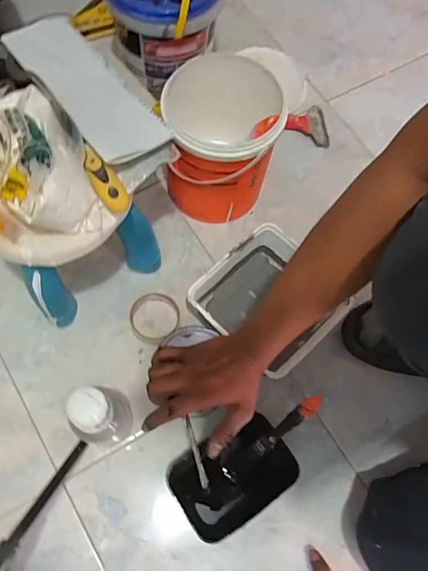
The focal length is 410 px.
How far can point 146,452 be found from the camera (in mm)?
597

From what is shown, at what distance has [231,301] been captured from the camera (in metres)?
0.714

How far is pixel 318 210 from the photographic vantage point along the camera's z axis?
32.15 inches

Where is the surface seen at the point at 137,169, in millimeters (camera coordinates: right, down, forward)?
(-101, -147, 555)

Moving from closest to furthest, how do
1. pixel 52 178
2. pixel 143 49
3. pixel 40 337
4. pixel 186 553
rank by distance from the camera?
pixel 52 178
pixel 186 553
pixel 40 337
pixel 143 49

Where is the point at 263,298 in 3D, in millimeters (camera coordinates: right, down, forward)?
(83, 26, 724)

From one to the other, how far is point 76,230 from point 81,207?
3.1 centimetres

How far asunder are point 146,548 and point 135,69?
82.2 centimetres

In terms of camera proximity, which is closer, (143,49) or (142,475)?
(142,475)

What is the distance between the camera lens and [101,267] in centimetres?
71.2

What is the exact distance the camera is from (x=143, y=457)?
594mm

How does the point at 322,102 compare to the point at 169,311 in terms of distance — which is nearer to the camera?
the point at 169,311

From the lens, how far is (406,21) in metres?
1.028

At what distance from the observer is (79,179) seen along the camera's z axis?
504 mm

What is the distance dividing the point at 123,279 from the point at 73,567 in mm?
452

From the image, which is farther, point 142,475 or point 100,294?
point 100,294

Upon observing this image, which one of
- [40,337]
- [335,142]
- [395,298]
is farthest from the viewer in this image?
[335,142]

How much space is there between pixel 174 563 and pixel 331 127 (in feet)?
2.740

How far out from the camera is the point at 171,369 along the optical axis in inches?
18.90

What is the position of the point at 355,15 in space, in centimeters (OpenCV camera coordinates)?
(30.5, -58.1, 102.8)

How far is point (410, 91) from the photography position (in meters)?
0.949

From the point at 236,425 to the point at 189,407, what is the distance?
0.212 ft

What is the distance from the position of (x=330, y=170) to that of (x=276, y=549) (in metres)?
0.676
